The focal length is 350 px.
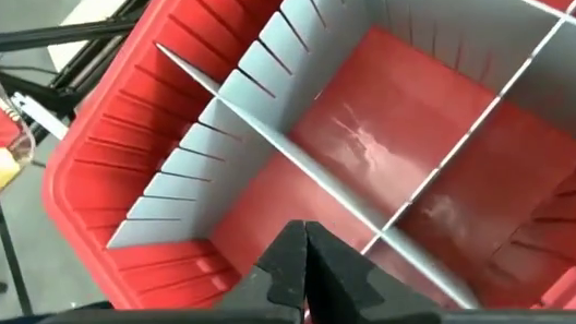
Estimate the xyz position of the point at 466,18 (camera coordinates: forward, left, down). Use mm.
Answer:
(326, -159, -128)

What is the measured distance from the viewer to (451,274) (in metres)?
0.374

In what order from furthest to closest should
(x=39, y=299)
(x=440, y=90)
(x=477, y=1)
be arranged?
(x=39, y=299) > (x=440, y=90) > (x=477, y=1)

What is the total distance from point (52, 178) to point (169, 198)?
4.94 inches

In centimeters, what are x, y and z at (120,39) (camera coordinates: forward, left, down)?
(64.2, 30.9, -22.5)

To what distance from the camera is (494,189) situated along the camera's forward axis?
40.3 centimetres

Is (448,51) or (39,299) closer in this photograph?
(448,51)

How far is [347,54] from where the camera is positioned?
0.480 metres

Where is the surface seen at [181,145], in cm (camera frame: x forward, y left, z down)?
(34.5, 10.5, -1.6)

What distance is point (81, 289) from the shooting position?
1.521m

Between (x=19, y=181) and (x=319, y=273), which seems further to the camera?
(x=19, y=181)

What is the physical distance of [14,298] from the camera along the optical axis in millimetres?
1664

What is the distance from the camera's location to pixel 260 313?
3.5cm

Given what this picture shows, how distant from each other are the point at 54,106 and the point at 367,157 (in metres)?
0.581

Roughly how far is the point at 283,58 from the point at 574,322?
366mm

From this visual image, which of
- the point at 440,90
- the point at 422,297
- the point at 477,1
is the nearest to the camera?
the point at 422,297

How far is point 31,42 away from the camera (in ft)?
1.756

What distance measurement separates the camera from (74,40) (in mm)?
568

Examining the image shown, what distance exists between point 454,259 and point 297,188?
20.6 centimetres

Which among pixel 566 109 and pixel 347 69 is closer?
pixel 566 109

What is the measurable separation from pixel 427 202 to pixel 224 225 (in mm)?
273

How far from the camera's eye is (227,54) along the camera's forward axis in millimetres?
432

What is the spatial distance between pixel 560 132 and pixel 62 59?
0.827 m
